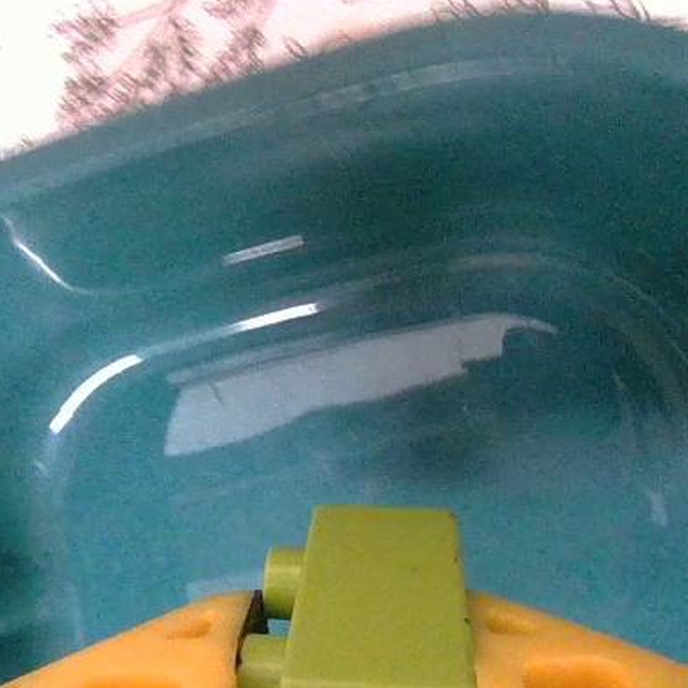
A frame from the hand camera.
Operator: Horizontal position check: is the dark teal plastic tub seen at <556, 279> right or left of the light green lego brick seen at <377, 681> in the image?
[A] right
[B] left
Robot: [A] right
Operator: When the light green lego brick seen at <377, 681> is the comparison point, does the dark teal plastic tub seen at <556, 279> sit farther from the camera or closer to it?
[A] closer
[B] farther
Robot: [B] farther
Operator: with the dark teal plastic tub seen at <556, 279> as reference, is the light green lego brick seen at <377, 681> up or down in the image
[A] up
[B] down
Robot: [B] down
